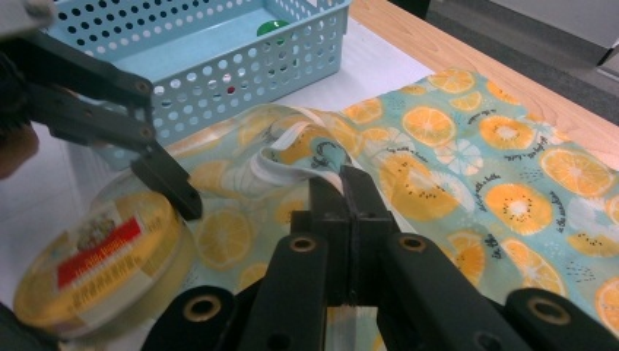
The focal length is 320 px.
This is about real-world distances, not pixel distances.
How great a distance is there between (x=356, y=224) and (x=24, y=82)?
0.466 feet

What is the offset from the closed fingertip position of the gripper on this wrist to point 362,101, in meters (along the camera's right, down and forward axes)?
(0.048, -0.084, 0.221)

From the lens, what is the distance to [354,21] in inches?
17.19

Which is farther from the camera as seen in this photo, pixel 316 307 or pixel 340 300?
pixel 340 300

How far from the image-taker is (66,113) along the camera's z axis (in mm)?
131

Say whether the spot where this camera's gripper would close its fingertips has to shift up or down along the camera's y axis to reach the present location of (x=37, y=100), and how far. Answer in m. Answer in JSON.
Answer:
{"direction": "up", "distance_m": 0.036}

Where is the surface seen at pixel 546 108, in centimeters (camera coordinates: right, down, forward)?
(26.6, -7.4, 35.2)

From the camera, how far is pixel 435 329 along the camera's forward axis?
0.05 m

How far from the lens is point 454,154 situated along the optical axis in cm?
28.8

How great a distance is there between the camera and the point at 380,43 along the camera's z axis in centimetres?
40.5

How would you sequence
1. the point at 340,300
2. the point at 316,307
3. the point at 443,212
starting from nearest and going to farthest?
1. the point at 316,307
2. the point at 340,300
3. the point at 443,212

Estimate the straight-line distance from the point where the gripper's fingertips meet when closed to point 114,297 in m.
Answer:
0.09

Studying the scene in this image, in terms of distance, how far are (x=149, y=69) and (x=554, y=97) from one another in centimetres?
48.8

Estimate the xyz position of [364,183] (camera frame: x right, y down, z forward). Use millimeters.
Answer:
(18, 3, 105)

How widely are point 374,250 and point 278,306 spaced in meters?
0.03

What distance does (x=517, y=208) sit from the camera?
25.2 centimetres

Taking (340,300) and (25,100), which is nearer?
(340,300)

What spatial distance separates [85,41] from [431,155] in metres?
0.42

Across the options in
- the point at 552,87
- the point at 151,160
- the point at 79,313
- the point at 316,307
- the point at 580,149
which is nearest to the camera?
the point at 316,307

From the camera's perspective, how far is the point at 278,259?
0.07 m

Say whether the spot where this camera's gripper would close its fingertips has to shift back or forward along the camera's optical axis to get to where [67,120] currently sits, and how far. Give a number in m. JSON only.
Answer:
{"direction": "forward", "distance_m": 0.019}

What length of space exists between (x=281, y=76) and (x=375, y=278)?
284mm

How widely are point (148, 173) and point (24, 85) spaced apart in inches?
2.21

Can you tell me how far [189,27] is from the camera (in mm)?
438

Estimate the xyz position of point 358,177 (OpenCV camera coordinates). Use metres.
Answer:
(0.017, 0.001, 0.112)

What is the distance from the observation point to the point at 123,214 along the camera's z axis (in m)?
0.15

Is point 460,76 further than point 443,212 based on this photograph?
Yes
